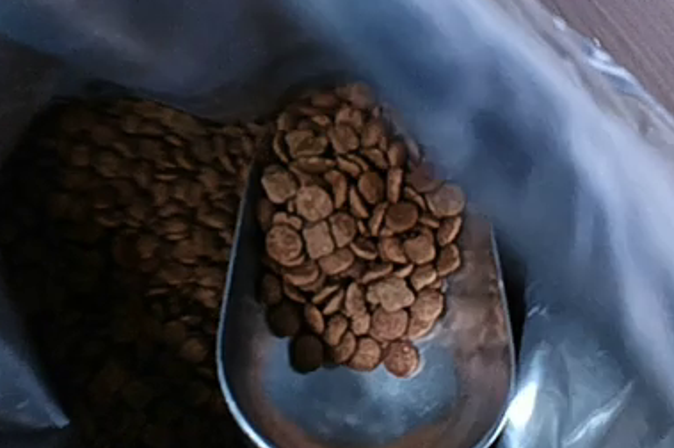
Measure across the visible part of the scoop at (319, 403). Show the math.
Real span ≈ 5.0 cm
Endpoints: (220, 382), (494, 440)
Span in pixels = sqrt((494 - 220)^2 + (440 - 382)^2) = 280 px
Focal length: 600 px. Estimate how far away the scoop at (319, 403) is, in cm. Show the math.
Distance = focal length * real span / span in pixels = 600 * 5.0 / 280 = 10.7 cm
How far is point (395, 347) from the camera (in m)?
0.122
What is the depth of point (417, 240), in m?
0.134
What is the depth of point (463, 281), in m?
0.129
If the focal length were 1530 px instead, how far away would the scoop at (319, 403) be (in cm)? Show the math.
Distance = focal length * real span / span in pixels = 1530 * 5.0 / 280 = 27.3 cm
